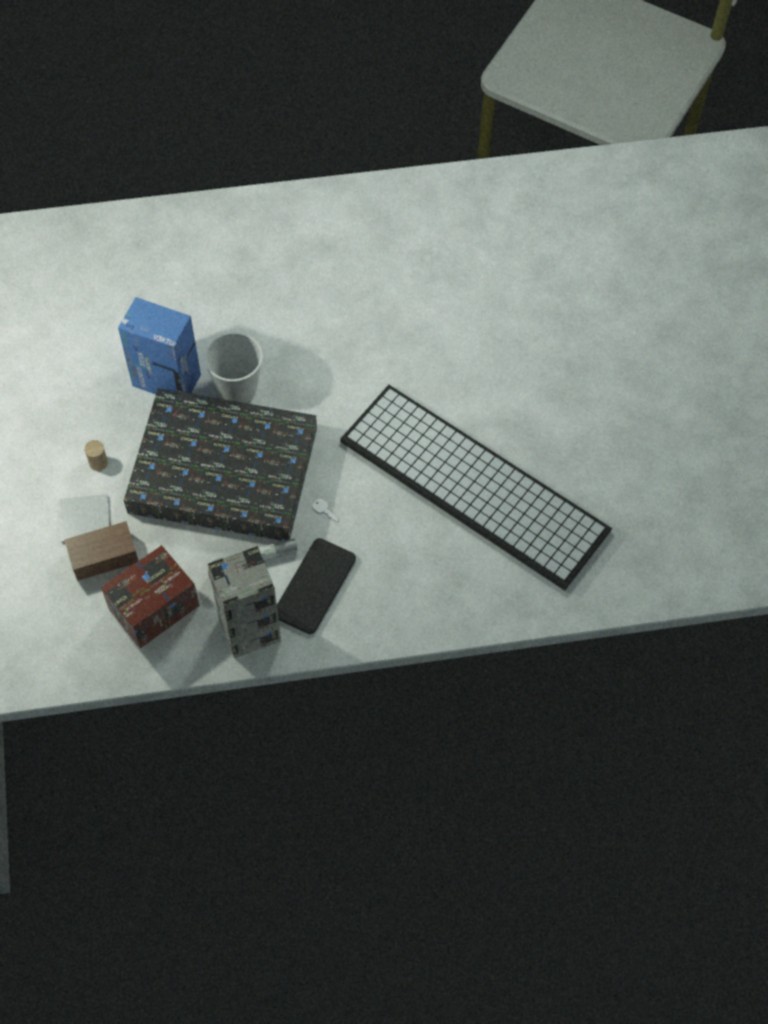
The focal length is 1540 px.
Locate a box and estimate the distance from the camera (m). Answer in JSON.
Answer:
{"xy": [245, 601], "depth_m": 2.141}

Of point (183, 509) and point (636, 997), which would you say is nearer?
point (183, 509)

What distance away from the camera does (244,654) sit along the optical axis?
2.30 m

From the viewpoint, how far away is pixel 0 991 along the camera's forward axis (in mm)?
2966

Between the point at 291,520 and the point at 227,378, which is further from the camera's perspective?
the point at 227,378

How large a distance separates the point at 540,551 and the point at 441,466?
21.1cm

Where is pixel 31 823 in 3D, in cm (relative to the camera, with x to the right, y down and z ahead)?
(-71.3, 63.0, 311.8)

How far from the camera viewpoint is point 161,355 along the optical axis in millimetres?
2385

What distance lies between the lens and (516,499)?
2.41 m

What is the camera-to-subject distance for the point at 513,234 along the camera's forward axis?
266.6 centimetres

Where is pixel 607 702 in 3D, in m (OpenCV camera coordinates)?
(0.472, 0.402, 3.253)

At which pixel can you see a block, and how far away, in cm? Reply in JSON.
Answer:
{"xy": [101, 550], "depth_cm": 233.2}

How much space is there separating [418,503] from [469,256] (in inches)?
19.22

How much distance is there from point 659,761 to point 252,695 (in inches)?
33.86

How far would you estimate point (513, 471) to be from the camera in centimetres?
243.4

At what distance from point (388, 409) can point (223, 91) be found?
6.066ft

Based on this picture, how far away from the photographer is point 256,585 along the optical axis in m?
2.14

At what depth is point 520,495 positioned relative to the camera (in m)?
2.41

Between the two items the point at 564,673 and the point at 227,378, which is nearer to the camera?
the point at 227,378
